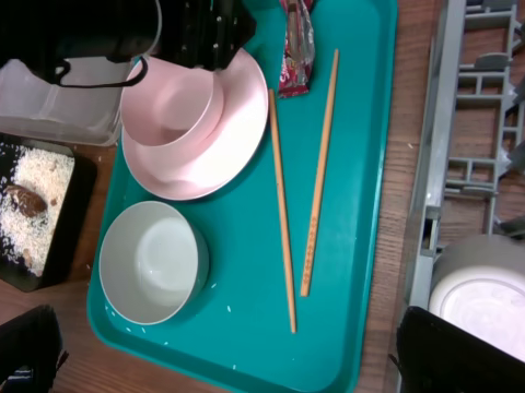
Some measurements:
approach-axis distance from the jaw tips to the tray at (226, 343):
18.5 cm
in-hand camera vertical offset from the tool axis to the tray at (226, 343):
20.7 cm down
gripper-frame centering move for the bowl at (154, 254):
8.3 cm left / 15.5 cm down
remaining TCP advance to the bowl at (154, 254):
26.2 cm
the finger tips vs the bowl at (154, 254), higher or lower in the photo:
lower
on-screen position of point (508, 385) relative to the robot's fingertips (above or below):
below
